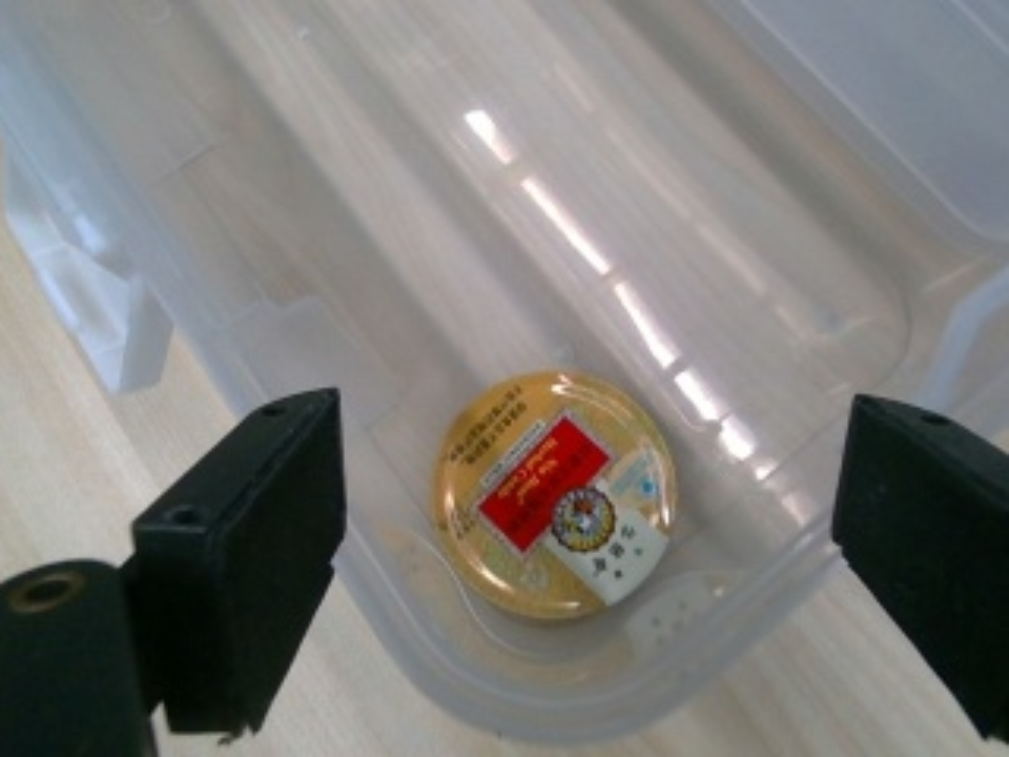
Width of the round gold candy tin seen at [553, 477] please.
6.9 cm.
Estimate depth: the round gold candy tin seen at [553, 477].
19.6 cm.
